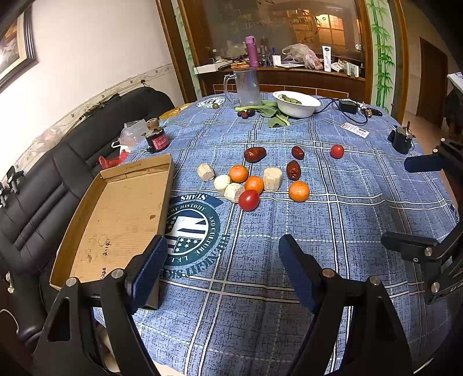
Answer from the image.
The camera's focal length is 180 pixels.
For someone standing behind the camera and looking the same way, is the cardboard tray seen at (123, 208) to their left or right?
left
Which direction, right or left, would a camera pan that heads toward the cardboard tray seen at (123, 208)?
left
